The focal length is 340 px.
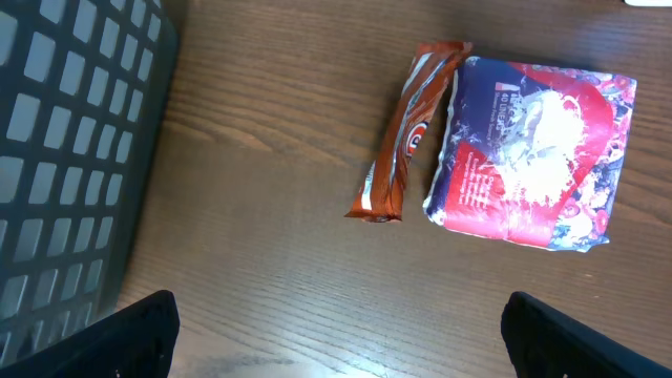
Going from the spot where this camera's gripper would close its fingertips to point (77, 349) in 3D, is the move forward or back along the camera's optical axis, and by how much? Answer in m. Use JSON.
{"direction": "back", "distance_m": 0.032}

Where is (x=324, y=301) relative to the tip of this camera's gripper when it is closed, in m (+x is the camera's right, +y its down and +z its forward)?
(-0.011, 0.067, 0.215)

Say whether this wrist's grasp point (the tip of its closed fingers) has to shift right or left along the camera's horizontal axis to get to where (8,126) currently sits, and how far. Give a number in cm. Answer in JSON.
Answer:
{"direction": "left", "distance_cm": 18.1}

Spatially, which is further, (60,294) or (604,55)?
(604,55)

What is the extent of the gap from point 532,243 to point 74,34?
342 mm

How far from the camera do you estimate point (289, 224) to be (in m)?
0.320

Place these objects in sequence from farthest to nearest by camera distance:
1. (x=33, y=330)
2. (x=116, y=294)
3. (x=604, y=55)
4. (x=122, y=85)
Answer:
(x=116, y=294) > (x=604, y=55) > (x=122, y=85) > (x=33, y=330)

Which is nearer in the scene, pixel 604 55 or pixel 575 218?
pixel 575 218

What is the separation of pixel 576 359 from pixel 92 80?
0.989 ft

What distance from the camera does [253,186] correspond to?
328mm

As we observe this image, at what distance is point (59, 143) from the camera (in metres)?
0.221

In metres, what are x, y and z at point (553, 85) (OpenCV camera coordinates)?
(0.156, -0.076, 0.244)

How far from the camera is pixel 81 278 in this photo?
0.881ft

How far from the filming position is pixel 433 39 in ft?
1.048

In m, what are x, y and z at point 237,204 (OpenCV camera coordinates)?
(-0.097, 0.013, 0.328)

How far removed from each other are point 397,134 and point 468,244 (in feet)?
0.378

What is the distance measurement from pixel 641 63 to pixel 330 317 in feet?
1.160

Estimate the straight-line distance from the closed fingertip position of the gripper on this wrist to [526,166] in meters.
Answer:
0.203

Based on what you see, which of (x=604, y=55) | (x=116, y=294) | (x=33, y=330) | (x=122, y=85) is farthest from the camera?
(x=116, y=294)

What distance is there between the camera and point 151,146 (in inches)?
13.17

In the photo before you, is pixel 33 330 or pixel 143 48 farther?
pixel 143 48

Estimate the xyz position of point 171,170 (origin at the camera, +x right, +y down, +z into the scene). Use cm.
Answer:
(-16.7, -2.0, 34.0)

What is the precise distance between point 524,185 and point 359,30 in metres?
0.207

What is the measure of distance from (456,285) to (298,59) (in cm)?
25.7

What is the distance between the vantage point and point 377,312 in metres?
0.303

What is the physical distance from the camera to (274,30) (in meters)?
0.340

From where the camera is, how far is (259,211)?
0.325 m
